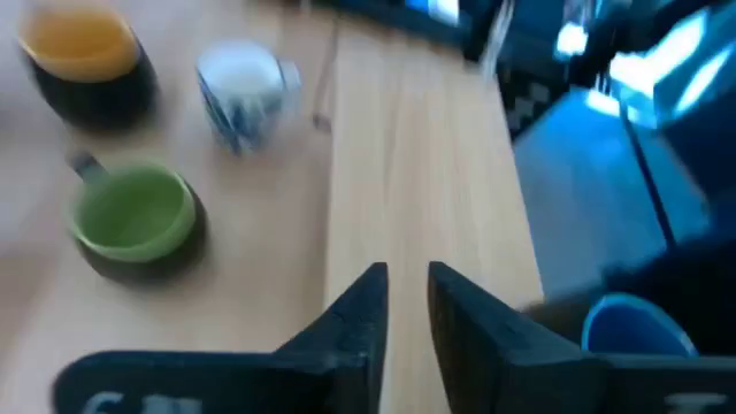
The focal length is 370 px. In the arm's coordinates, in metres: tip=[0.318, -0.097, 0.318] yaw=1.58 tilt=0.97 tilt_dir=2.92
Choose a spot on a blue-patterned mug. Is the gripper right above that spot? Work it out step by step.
Blue-patterned mug: pixel (248, 81)
Where the gripper would land: (279, 401)
Gap right in the picture ~ -0.085 m
Gap up in the picture ~ 0.287 m
Picture right, in the arm's axes = (cos(yaw), sin(yaw)) = (cos(1.58), sin(1.58)) = (-0.009, 1.000)
Picture up, in the arm's axes = (-sin(yaw), cos(yaw)) = (-1.000, -0.009)
Move = gap right * picture right + gap up * picture up = -0.085 * (-0.009, 1.000) + 0.287 * (-1.000, -0.009) = (-0.286, -0.088) m
Target = tip + move = (0.318, -0.097) + (-0.286, -0.088) = (0.032, -0.185) m
Distance to move = sqrt((-0.286)**2 + (-0.088)**2) = 0.299 m
Lined up (within 0.02 m)? 0.299 >= 0.02, so no
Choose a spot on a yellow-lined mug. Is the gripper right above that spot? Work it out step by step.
Yellow-lined mug: pixel (81, 46)
Where the gripper would land: (279, 401)
Gap right in the picture ~ -0.245 m
Gap up in the picture ~ 0.289 m
Picture right, in the arm's axes = (cos(yaw), sin(yaw)) = (cos(1.58), sin(1.58)) = (-0.009, 1.000)
Picture up, in the arm's axes = (-sin(yaw), cos(yaw)) = (-1.000, -0.009)
Move = gap right * picture right + gap up * picture up = -0.245 * (-0.009, 1.000) + 0.289 * (-1.000, -0.009) = (-0.287, -0.248) m
Target = tip + move = (0.318, -0.097) + (-0.287, -0.248) = (0.031, -0.345) m
Distance to move = sqrt((-0.287)**2 + (-0.248)**2) = 0.379 m
Lined up (within 0.02 m)? 0.379 >= 0.02, so no
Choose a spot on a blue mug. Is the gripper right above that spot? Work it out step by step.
Blue mug: pixel (629, 327)
Where the gripper would land: (279, 401)
Gap right in the picture ~ 0.179 m
Gap up in the picture ~ 0.019 m
Picture right, in the arm's axes = (cos(yaw), sin(yaw)) = (cos(1.58), sin(1.58)) = (-0.009, 1.000)
Picture up, in the arm's axes = (-sin(yaw), cos(yaw)) = (-1.000, -0.009)
Move = gap right * picture right + gap up * picture up = 0.179 * (-0.009, 1.000) + 0.019 * (-1.000, -0.009) = (-0.021, 0.179) m
Target = tip + move = (0.318, -0.097) + (-0.021, 0.179) = (0.297, 0.082) m
Distance to move = sqrt((-0.021)**2 + 0.179**2) = 0.180 m
Lined up (within 0.02 m)? 0.180 >= 0.02, so no
